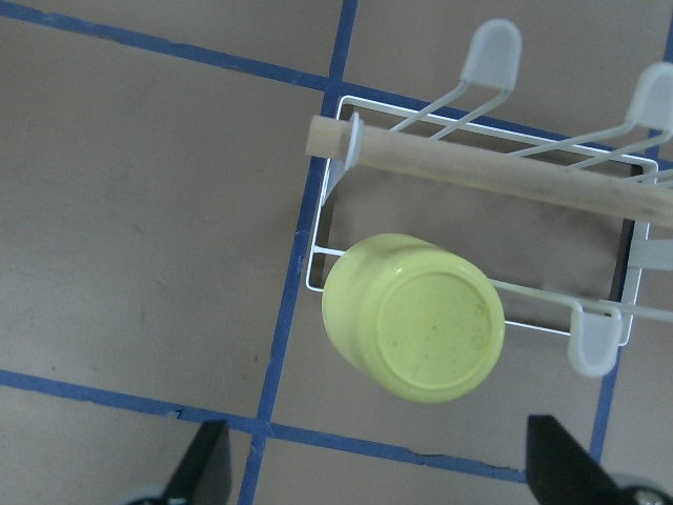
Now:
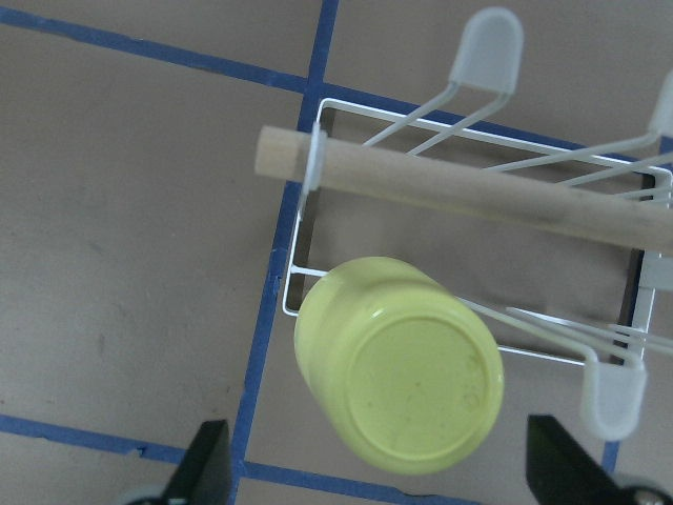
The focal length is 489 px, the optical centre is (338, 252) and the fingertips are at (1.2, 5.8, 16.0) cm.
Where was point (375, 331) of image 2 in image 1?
[400, 284]
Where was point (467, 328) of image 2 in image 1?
[475, 282]
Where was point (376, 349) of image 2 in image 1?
[400, 298]
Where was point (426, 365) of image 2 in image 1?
[441, 312]
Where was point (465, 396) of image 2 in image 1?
[472, 337]
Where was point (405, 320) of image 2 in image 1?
[424, 275]
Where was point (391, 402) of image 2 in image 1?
[412, 342]
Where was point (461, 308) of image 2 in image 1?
[470, 266]
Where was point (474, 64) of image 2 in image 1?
[481, 66]
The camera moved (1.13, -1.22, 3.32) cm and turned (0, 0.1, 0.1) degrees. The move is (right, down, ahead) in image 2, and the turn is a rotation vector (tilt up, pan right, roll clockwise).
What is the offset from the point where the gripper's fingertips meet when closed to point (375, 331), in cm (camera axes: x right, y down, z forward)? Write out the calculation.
Same point in image 1: (400, 284)
Lens distortion: small
With the camera's turn undone = (400, 284) rotated by (0, -0.1, -0.1) degrees = (399, 284)
Parallax in y = 284 - 331 = -47 px
Pixels from centre = 284 - 252 = 32 px
Depth = (focal length × move down - pixels from centre × move ahead) / parallax = (489 × (-1.22) - 32 × 3.32) / (-47) = (-596.58 - 106.24) / (-47) = -702.82 / (-47) = 15.0 cm
Right of the camera = (x - centre x) × depth / focal length = (375 - 338) × 15.0 / 489 = 1.1 cm
Down from the camera = (y - centre y) × depth / focal length = (331 - 252) × 15.0 / 489 = 2.4 cm
Offset = (right, down, depth) - fingertips = (1.1, 2.4, 15.0) - (1.2, 5.8, 16.0) = (-0.1, -3.4, -1.0) cm
Would closing now pinch that exact spot? no
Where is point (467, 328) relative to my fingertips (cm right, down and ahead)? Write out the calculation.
Same point in image 1: (475, 282)
Lens distortion: small
With the camera's turn undone = (475, 282) rotated by (0, -0.1, -0.1) degrees = (474, 282)
Parallax in y = 282 - 328 = -46 px
Pixels from centre = 282 - 252 = 30 px
Depth = (focal length × move down - pixels from centre × move ahead) / parallax = (489 × (-1.22) - 30 × 3.32) / (-46) = (-596.58 - 99.6) / (-46) = -696.18 / (-46) = 15.1 cm
Right of the camera = (x - centre x) × depth / focal length = (467 - 338) × 15.1 / 489 = 4.0 cm
Down from the camera = (y - centre y) × depth / focal length = (328 - 252) × 15.1 / 489 = 2.3 cm
Offset = (right, down, depth) - fingertips = (4.0, 2.3, 15.1) - (1.2, 5.8, 16.0) = (2.8, -3.5, -0.9) cm
Would closing now pinch that exact spot? no
